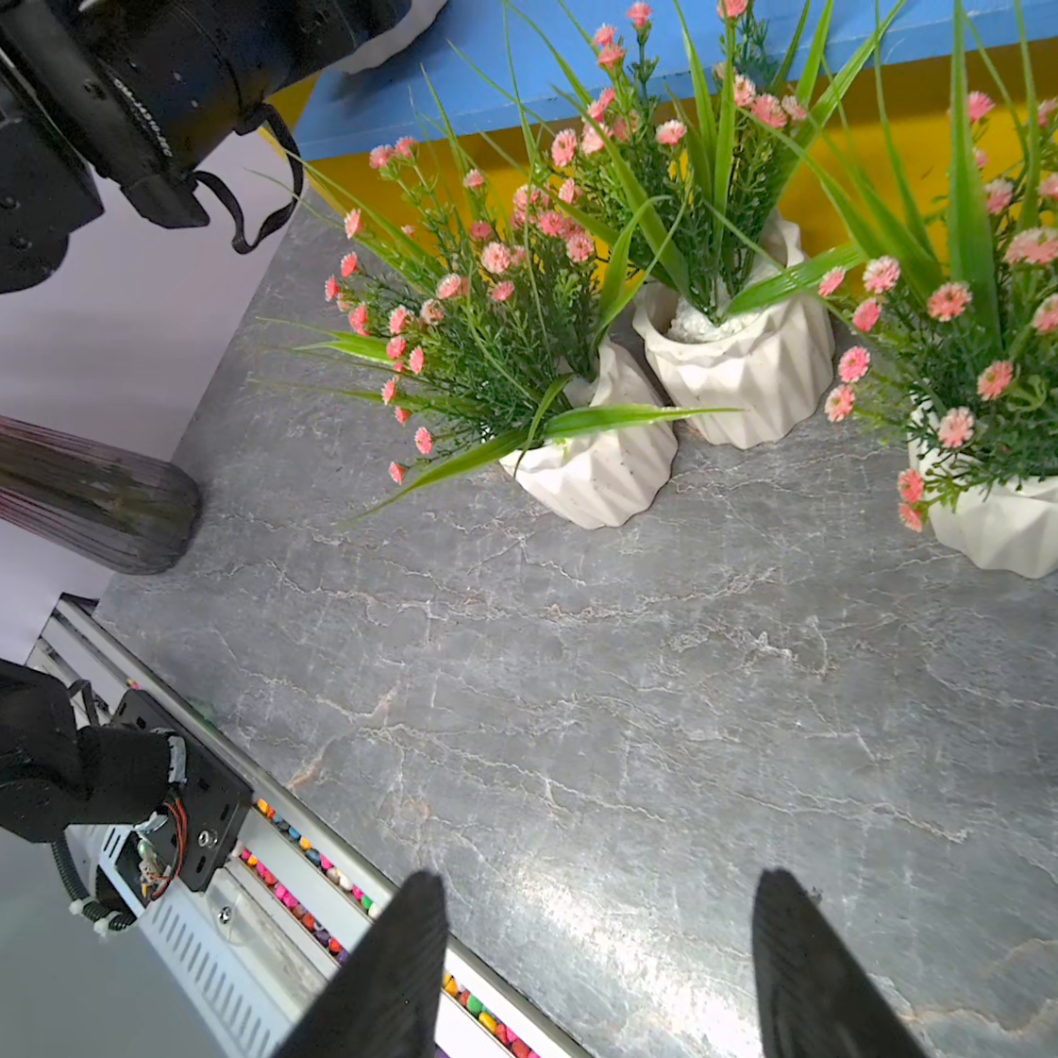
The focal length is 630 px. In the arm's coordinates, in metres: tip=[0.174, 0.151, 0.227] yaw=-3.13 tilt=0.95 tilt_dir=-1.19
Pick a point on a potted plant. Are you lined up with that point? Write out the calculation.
Potted plant: at (1025, 363)
Where the gripper would land if lowered vertically: (824, 864)
Error right in the picture: about 0.089 m
Error up in the picture: about 0.124 m
Picture right, in the arm's axes = (cos(yaw), sin(yaw)) = (cos(-3.13), sin(-3.13)) = (-1.000, -0.012)
Picture up, in the arm's axes = (-sin(yaw), cos(yaw)) = (0.012, -1.000)
Move = error right * picture right + error up * picture up = 0.089 * (-1.000, -0.012) + 0.124 * (0.012, -1.000) = (-0.088, -0.125) m
Target = tip + move = (0.174, 0.151) + (-0.088, -0.125) = (0.086, 0.026) m
Distance to move = sqrt((-0.088)^2 + (-0.125)^2) = 0.153 m
Lined up (within 0.02 m)? 0.153 >= 0.02, so no
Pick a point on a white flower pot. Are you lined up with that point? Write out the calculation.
White flower pot: at (1025, 529)
Where the gripper would land if lowered vertically: (824, 864)
Error right in the picture: about 0.092 m
Error up in the picture: about 0.106 m
Picture right, in the arm's axes = (cos(yaw), sin(yaw)) = (cos(-3.13), sin(-3.13)) = (-1.000, -0.012)
Picture up, in the arm's axes = (-sin(yaw), cos(yaw)) = (0.012, -1.000)
Move = error right * picture right + error up * picture up = 0.092 * (-1.000, -0.012) + 0.106 * (0.012, -1.000) = (-0.091, -0.107) m
Target = tip + move = (0.174, 0.151) + (-0.091, -0.107) = (0.083, 0.044) m
Distance to move = sqrt((-0.091)^2 + (-0.107)^2) = 0.140 m
Lined up (within 0.02 m)? 0.140 >= 0.02, so no
